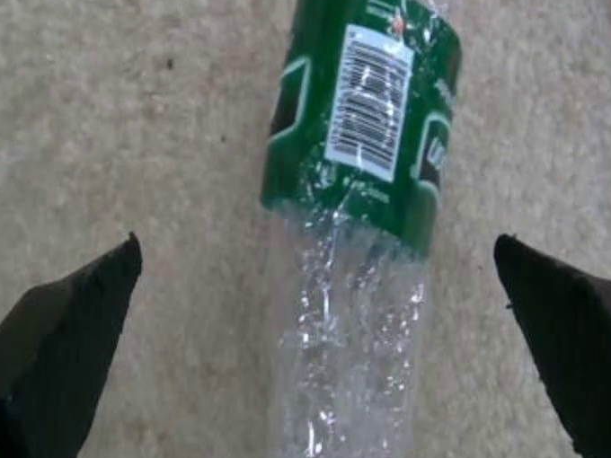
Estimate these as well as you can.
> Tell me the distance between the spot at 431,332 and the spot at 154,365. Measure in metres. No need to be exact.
0.11 m
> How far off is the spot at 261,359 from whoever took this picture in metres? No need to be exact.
0.16 m
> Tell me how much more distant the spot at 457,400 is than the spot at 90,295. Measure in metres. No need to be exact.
0.08 m
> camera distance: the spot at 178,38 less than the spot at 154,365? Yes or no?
no
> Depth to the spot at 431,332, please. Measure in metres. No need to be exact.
0.17 m
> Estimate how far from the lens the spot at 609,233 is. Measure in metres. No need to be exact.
0.19 m
